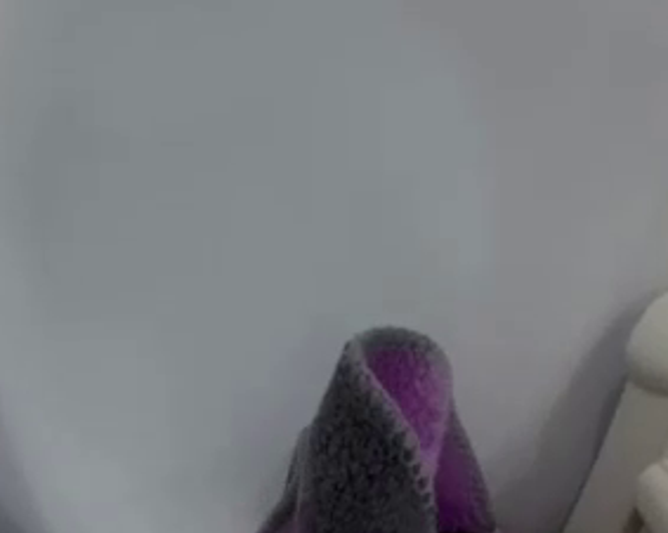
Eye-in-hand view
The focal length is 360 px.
I want to know how far the surface at (88, 274) is from the camera. I need it in cm. No need to be exact. Just the number. -> 13
The surface at (50, 189) is how far from the camera (cm)? No need to be exact. Just the number. -> 14
At which pixel can you see the cloth, and how far away, in cm? Answer "none" if you can't see it. -> (371, 482), 6 cm
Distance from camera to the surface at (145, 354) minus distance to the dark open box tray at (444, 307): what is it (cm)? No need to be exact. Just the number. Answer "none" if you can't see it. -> none
